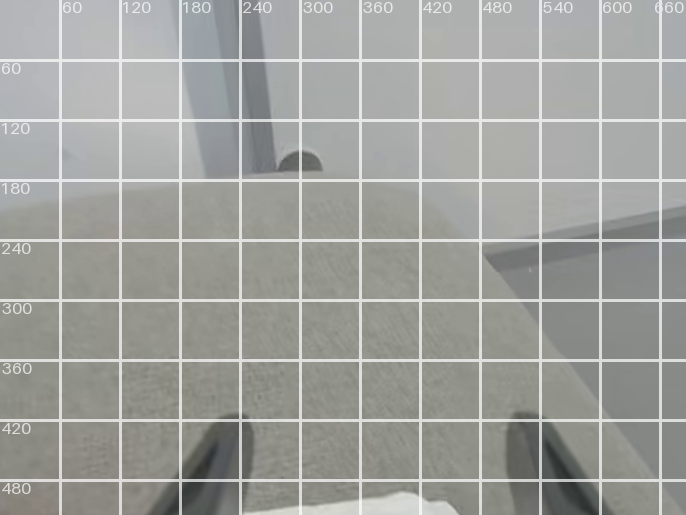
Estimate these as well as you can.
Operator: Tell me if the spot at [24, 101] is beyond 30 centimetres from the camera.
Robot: yes
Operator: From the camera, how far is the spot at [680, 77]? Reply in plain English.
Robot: The depth is 76.7 centimetres.
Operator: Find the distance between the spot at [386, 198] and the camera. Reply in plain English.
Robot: Roughly 39.8 centimetres from the viewpoint.
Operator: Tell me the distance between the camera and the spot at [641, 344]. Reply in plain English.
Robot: I'd say 81.5 centimetres.
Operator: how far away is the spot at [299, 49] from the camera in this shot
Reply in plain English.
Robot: 61.4 centimetres.
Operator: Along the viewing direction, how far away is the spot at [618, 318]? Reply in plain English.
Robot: It's about 85.3 centimetres away.
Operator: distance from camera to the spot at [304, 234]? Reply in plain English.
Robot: The camera is 35.6 centimetres from the spot at [304, 234].
